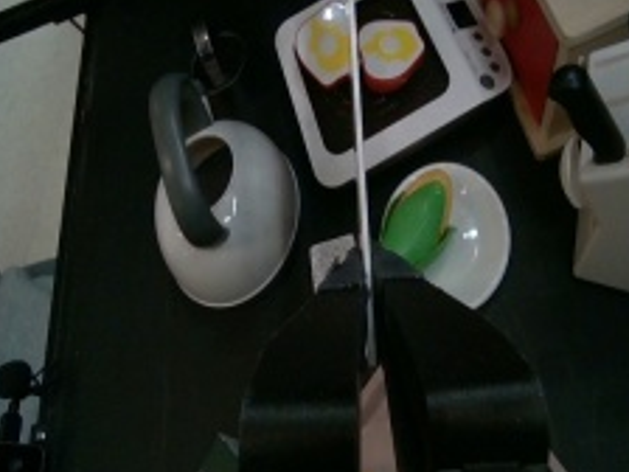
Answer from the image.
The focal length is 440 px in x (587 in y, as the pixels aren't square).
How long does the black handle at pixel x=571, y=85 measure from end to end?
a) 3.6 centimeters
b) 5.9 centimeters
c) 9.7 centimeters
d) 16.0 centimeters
b) 5.9 centimeters
